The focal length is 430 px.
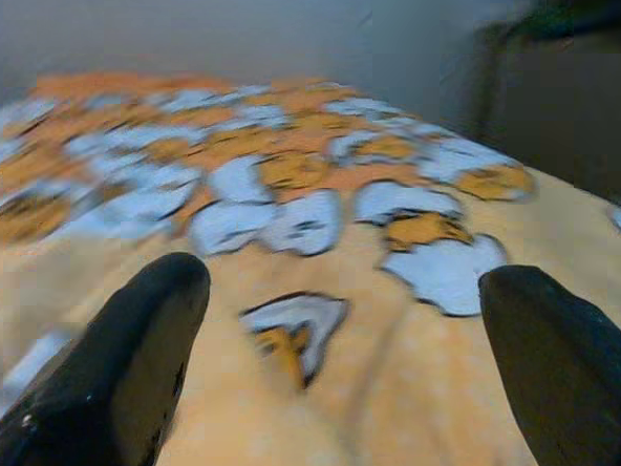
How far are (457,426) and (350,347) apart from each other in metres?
0.09

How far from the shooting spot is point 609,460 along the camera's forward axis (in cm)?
6.1

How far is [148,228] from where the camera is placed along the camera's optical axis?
46.4 cm

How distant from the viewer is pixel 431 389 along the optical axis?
0.28 metres

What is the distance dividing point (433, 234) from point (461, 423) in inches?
8.55

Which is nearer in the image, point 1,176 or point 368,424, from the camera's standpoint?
point 368,424

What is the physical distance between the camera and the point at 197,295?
0.314 feet

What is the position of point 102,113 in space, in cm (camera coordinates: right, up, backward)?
(-43.7, 24.9, -89.0)

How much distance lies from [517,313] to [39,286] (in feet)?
0.99

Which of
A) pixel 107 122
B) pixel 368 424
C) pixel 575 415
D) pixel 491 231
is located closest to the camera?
pixel 575 415

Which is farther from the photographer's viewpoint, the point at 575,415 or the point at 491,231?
the point at 491,231

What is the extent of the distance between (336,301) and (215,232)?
17.3 cm

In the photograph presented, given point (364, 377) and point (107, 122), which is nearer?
point (364, 377)

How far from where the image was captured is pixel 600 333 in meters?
0.07

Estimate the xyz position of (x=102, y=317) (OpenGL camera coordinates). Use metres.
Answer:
(-0.034, -0.014, -0.069)

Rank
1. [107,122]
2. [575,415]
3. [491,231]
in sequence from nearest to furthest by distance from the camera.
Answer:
[575,415] < [491,231] < [107,122]

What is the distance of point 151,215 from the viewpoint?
1.612ft

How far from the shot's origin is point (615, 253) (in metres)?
0.41

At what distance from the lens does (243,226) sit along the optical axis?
1.529 feet

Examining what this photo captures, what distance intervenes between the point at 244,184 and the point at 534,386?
513mm

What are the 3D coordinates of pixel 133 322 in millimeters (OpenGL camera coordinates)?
(-28, -14, -68)

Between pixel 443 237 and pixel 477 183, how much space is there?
0.528 ft

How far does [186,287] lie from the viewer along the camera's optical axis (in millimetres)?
89
